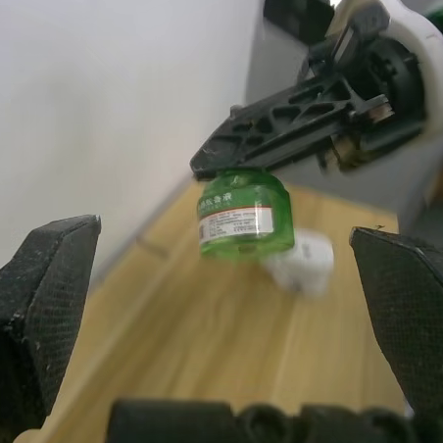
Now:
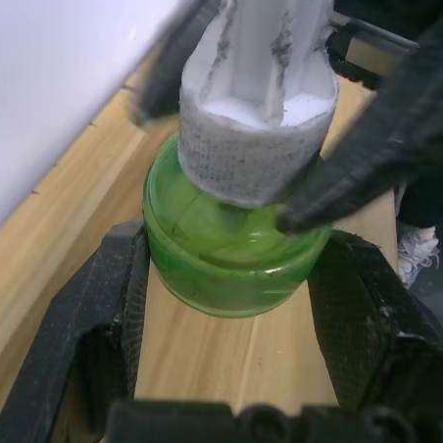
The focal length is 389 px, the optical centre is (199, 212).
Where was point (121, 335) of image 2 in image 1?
on the gripper
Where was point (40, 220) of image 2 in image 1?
hidden
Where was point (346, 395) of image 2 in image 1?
on the gripper
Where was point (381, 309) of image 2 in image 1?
on the gripper
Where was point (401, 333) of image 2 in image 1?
on the gripper
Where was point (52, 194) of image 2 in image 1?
hidden
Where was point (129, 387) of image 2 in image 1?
on the gripper
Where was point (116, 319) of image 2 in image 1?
on the gripper
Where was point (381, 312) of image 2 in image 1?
on the gripper
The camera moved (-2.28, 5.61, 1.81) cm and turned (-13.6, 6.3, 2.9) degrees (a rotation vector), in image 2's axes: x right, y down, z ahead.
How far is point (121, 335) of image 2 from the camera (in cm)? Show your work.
Same point in image 1: it moves with the camera, so can't triangulate
Depth ≈ 6.2 cm
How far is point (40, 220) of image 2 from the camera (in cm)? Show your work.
Same point in image 1: hidden, so can't triangulate
Depth ≈ 29.8 cm
